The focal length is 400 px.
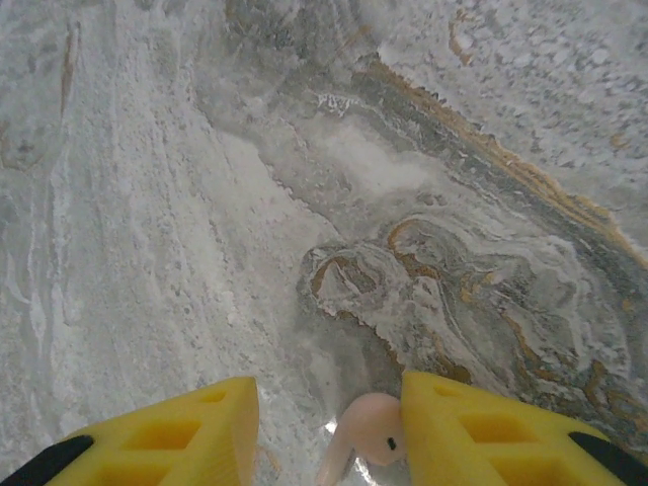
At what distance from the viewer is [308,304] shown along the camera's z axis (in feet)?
0.392

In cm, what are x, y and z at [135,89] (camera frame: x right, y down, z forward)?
(-8.5, -6.9, 17.6)

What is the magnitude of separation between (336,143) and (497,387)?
8.0cm

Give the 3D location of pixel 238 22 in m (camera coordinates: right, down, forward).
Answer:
(-0.033, -0.084, 0.149)

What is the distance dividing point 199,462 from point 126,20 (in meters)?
0.203

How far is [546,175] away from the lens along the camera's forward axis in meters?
0.093

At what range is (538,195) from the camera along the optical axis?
9.3 centimetres

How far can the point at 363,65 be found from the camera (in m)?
0.120

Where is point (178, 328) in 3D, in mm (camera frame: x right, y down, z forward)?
(-54, 31, 144)

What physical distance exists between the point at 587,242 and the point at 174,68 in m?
0.161

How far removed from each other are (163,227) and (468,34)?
12.4 cm

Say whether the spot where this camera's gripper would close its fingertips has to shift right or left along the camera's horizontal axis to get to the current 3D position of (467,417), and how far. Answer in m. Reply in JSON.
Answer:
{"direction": "right", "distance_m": 0.024}

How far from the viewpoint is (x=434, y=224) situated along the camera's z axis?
0.341 ft

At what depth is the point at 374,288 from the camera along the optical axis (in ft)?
0.361

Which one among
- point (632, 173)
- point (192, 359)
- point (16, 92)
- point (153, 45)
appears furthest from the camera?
point (16, 92)

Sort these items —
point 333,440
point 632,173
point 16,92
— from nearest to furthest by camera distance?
point 632,173
point 333,440
point 16,92

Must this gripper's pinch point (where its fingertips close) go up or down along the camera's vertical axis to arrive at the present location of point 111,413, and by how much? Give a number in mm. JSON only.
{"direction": "down", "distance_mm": 32}

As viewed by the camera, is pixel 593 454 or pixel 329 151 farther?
pixel 329 151

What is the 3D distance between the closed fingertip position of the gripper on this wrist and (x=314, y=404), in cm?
2.4

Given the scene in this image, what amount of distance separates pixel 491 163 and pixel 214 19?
12.4 centimetres

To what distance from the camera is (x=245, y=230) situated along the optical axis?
13.5cm

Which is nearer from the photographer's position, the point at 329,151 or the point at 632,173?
the point at 632,173

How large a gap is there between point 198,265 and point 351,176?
66 millimetres

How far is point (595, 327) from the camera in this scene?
0.278 feet

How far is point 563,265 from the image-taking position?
0.089 metres

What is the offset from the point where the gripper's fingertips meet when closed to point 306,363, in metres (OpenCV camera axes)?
(-0.007, 0.000, 0.024)

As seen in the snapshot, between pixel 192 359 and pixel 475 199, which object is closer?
pixel 475 199
